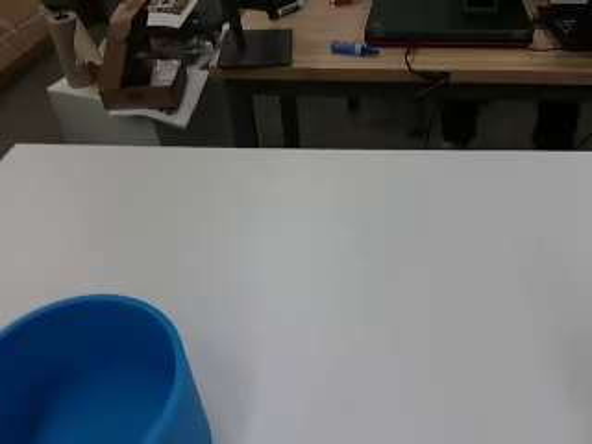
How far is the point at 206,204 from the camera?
70.8 centimetres

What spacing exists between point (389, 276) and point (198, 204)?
0.260 metres

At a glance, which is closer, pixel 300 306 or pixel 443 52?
pixel 300 306

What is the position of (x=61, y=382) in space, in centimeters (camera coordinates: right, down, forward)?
(-20.4, 13.8, 48.8)

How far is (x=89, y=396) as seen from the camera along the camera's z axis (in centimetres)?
49.8

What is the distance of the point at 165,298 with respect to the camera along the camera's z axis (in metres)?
0.599

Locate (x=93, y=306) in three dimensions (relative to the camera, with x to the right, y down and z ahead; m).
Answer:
(-0.168, 0.069, 0.463)

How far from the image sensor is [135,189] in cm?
73.9

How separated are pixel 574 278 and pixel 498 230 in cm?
9.8

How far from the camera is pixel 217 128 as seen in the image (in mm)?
1738

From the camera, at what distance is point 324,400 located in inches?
19.64

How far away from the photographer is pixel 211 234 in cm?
66.9

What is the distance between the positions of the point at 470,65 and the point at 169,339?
2.911 feet

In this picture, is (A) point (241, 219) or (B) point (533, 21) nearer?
(A) point (241, 219)

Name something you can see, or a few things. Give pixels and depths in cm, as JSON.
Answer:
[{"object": "wooden desk", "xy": [389, 60], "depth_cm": 113.6}]

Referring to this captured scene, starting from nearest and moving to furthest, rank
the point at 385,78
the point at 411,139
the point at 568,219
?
1. the point at 568,219
2. the point at 385,78
3. the point at 411,139

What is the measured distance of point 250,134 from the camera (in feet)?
4.182

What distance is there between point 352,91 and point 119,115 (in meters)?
0.719
